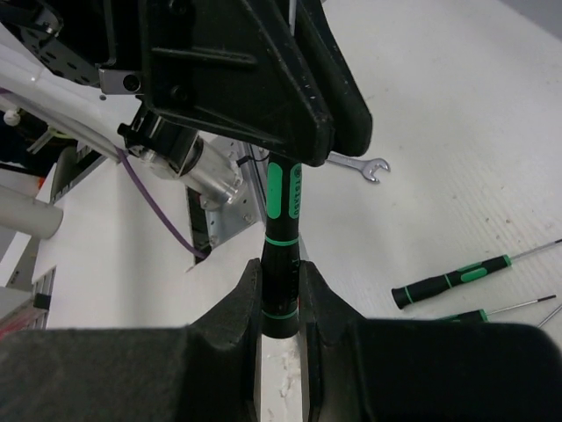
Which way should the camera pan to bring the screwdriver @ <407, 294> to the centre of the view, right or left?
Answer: right
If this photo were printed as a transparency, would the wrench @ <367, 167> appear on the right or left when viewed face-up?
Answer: right
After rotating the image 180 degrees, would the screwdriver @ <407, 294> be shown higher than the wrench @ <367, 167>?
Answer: yes
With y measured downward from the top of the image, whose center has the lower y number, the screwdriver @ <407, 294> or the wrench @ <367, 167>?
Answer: the wrench
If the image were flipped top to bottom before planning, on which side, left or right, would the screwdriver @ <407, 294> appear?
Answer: right
